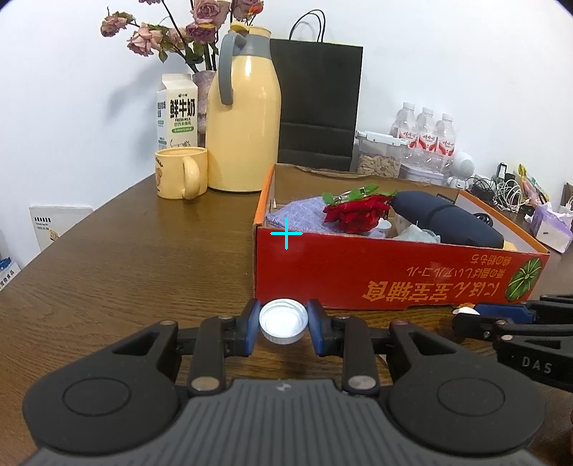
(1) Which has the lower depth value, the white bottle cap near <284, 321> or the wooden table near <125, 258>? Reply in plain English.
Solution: In this photo, of the white bottle cap near <284, 321> and the wooden table near <125, 258>, the one closer to the camera is the white bottle cap.
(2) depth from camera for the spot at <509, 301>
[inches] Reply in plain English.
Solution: The camera's distance to the spot at <509, 301> comes out to 8.5 in.
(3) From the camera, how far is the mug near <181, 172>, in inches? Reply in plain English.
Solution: In this image, the depth of the mug near <181, 172> is roughly 15.6 in.
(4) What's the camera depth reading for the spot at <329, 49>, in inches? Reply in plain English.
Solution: The range from the camera to the spot at <329, 49> is 18.4 in.
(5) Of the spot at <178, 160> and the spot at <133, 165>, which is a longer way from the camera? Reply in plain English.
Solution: Out of the spot at <178, 160> and the spot at <133, 165>, the one further from the camera is the spot at <133, 165>.
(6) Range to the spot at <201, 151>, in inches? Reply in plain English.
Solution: In this image, the depth of the spot at <201, 151> is roughly 18.1 in.
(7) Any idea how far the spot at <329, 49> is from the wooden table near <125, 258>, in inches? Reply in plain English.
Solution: A string stretched from the spot at <329, 49> to the wooden table near <125, 258> would measure 21.8 in.
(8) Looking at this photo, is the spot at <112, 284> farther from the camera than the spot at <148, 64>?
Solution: No
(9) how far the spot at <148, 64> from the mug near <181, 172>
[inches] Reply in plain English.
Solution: The estimated distance from the mug near <181, 172> to the spot at <148, 64> is 18.8 in.
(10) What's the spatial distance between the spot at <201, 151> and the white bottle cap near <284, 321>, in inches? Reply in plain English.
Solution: The white bottle cap near <284, 321> lies at a distance from the spot at <201, 151> of about 16.3 in.
